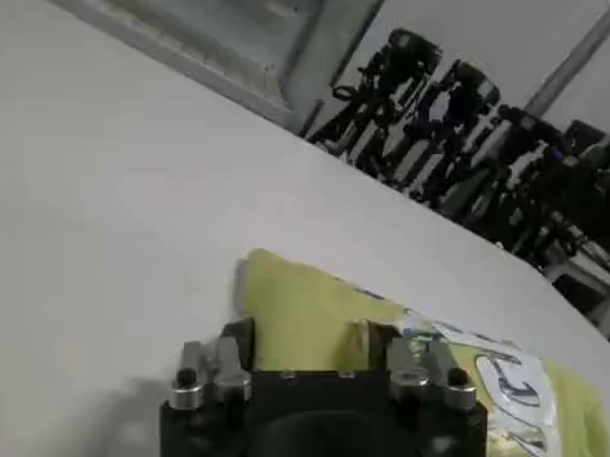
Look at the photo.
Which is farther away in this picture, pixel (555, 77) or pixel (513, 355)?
pixel (555, 77)
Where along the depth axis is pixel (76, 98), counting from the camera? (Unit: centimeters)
33.5
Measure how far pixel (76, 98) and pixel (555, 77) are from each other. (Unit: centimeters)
199.4
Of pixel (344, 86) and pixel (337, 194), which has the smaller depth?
pixel (337, 194)
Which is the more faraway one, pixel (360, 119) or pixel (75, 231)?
pixel (360, 119)
